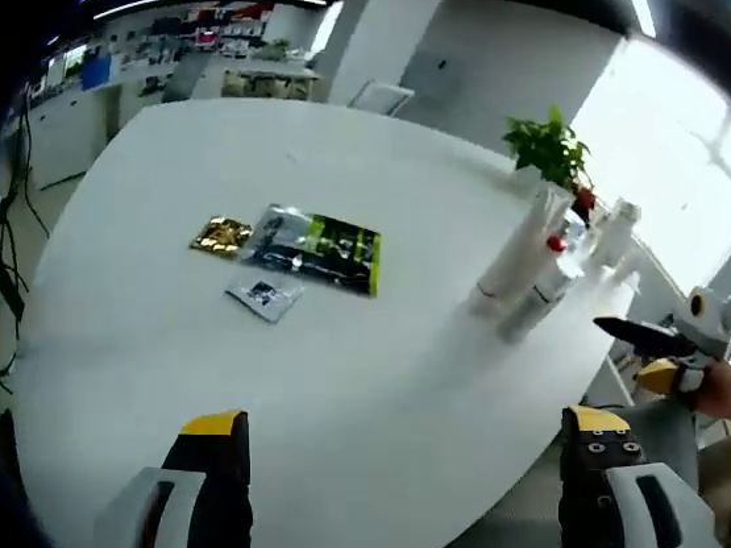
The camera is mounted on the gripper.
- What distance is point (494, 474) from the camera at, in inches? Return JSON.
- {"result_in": 7.2}
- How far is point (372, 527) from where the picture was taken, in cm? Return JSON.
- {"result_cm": 13.6}
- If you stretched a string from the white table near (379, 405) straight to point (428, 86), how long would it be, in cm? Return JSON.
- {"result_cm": 336.4}
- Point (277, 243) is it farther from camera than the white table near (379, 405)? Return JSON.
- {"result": true}
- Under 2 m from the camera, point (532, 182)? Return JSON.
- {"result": true}
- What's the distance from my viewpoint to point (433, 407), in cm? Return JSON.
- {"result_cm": 22.4}
